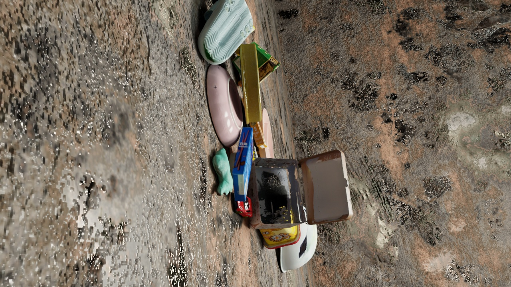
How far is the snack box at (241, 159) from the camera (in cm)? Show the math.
Edges: (248, 127), (236, 201)
Physical span ≈ 16.8 cm
Apparent span = √((248 - 236)² + (201 - 127)²) = 75 px
Focal length ≈ 370 px
Distance from the camera = focal length · physical span / apparent span = 370 · 16.8 / 75 = 82.9 cm
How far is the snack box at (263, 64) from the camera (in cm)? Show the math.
Edges: (237, 49), (268, 75)
Physical span ≈ 12.2 cm
Apparent span = √((268 - 237)² + (75 - 49)²) = 40 px
Distance from the camera = focal length · physical span / apparent span = 370 · 12.2 / 40 = 112.8 cm
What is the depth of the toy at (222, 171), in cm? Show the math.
Edges: (220, 149), (227, 195)
Physical span ≈ 9.1 cm
Apparent span = √((227 - 220)² + (195 - 149)²) = 47 px
Distance from the camera = focal length · physical span / apparent span = 370 · 9.1 / 47 = 71.6 cm
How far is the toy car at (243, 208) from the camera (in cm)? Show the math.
Edges: (246, 197), (246, 217)
Physical span ≈ 4.7 cm
Apparent span = 217 - 197 = 20 px
Distance from the camera = focal length · physical span / apparent span = 370 · 4.7 / 20 = 87.0 cm
